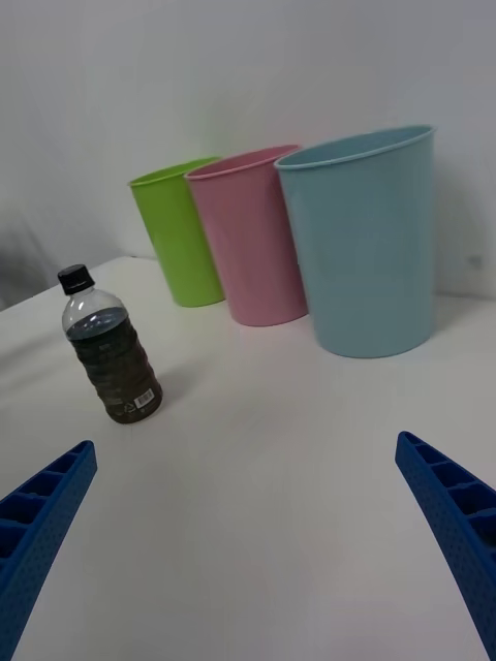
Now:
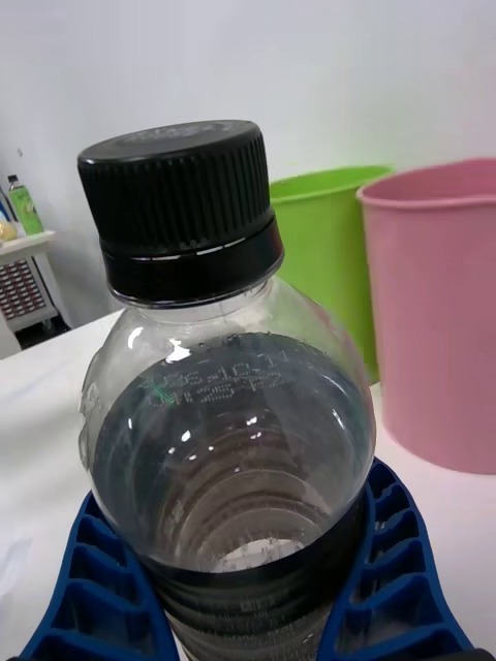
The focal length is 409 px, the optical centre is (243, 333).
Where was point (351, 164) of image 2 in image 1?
[206, 157]
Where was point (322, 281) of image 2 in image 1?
[184, 230]
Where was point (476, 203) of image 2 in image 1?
[224, 174]
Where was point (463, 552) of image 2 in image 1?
[252, 356]
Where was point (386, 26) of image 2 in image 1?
[207, 71]
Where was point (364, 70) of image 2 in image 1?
[201, 97]
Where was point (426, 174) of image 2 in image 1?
[234, 160]
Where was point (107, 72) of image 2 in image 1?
[28, 90]
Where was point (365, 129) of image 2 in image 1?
[209, 133]
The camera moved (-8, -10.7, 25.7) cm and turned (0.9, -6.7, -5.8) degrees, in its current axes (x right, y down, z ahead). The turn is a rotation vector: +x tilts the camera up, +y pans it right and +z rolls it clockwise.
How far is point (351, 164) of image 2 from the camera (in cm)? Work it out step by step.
In image 1: (206, 157)
Lens distortion: small
With the camera's turn undone = (206, 157) rotated by (-0.9, 6.7, 5.8) degrees = (271, 164)
Shift in x = 271 - 351 = -80 px
Pixels from centre = 271 - 243 = 28 px
Depth = (focal length * move right - pixels from centre * move ahead) / shift = (409 * (-8) - 28 * 25.7) / (-80) = (-3272 - 719.6) / (-80) = -3991.6 / (-80) = 49.9 cm
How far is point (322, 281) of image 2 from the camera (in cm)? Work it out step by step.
In image 1: (184, 230)
Lens distortion: small
With the camera's turn undone = (184, 230) rotated by (-0.9, 6.7, 5.8) degrees = (242, 235)
Shift in x = 242 - 322 = -80 px
Pixels from centre = 242 - 243 = -1 px
Depth = (focal length * move right - pixels from centre * move ahead) / shift = (409 * (-8) - (-1) * 25.7) / (-80) = (-3272 - (-25.7)) / (-80) = -3246.3 / (-80) = 40.6 cm
